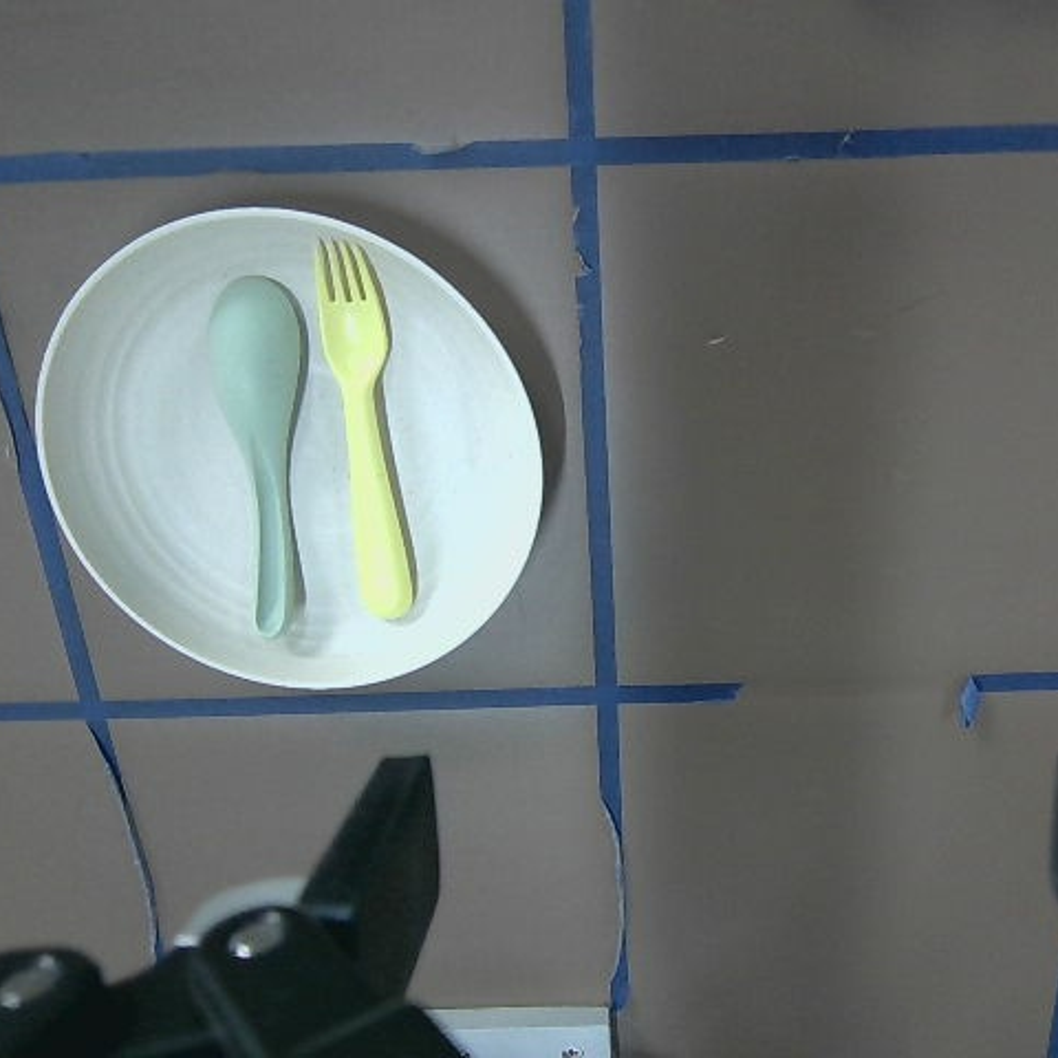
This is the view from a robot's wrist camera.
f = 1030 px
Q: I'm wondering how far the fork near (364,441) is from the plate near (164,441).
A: 86 mm
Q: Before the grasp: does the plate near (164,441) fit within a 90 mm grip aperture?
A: Nope
